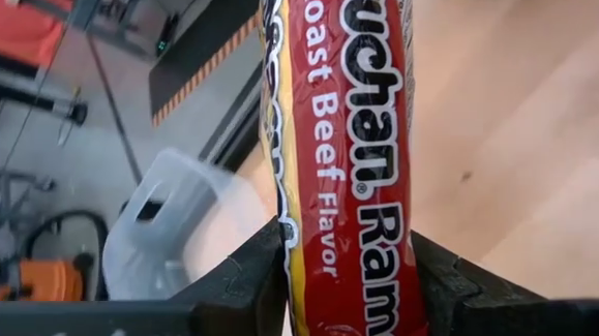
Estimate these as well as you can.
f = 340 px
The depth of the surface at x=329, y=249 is 65 mm.
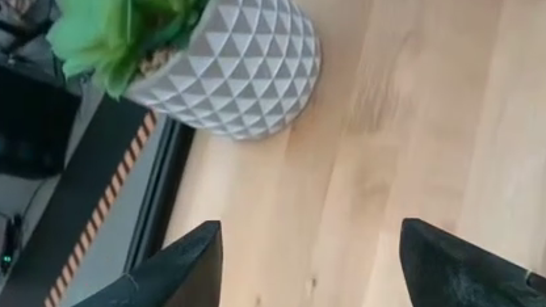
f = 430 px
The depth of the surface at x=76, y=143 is 2201 mm.
